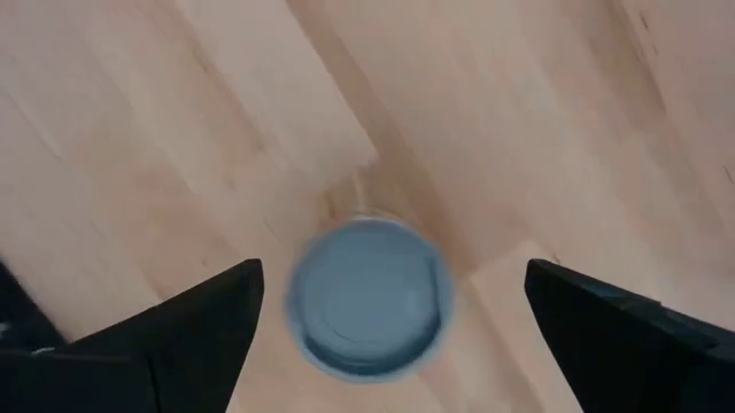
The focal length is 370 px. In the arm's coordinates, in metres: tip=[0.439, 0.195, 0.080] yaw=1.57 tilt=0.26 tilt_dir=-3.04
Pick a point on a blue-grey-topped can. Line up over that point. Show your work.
Blue-grey-topped can: at (371, 290)
Where the gripper would land: (396, 250)
Offset right in the picture ≈ -0.009 m
Offset up in the picture ≈ -0.017 m
Picture right, in the arm's axes = (cos(yaw), sin(yaw)) = (cos(1.57), sin(1.57)) = (0.001, 1.000)
Picture up, in the arm's axes = (-sin(yaw), cos(yaw)) = (-1.000, 0.001)
Move = offset right × picture right + offset up × picture up = -0.009 × (0.001, 1.000) + (-0.017) × (-1.000, 0.001) = (0.017, -0.009) m
New position = tip + move = (0.439, 0.195) + (0.017, -0.009) = (0.456, 0.186) m
Distance to move = √(0.017² + (-0.009)²) = 0.019 m
Lined up already (within 0.02 m)? 0.019 < 0.02, so yes
